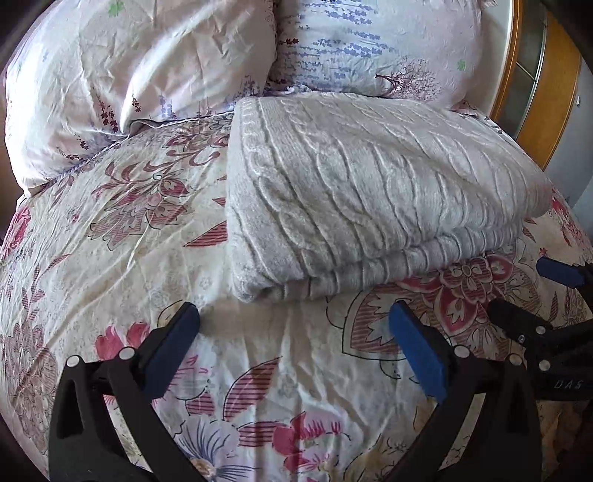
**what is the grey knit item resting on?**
It is resting on the flower-patterned cover of the bed.

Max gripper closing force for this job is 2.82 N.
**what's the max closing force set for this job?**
2.82 N

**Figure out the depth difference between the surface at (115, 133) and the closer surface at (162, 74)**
1.1 inches.

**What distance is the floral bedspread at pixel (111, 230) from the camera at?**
5.4 inches.

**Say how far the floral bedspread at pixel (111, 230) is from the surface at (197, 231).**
3.3 inches.

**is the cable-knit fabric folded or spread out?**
folded

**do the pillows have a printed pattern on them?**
yes, they do

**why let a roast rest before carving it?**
Resting lets the juices settle back into the meat so less runs out when it's cut.

